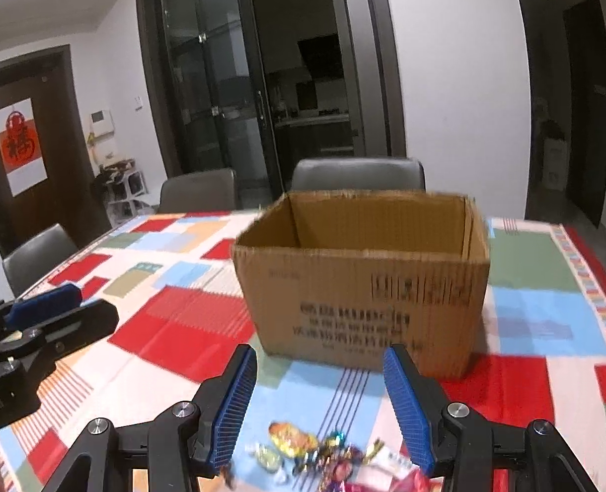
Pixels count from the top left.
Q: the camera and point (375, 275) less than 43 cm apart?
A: Yes
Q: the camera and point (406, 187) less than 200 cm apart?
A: Yes
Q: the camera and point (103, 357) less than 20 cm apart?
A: No
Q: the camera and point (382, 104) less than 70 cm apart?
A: No
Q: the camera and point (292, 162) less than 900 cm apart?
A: Yes
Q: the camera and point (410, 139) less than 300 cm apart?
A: Yes
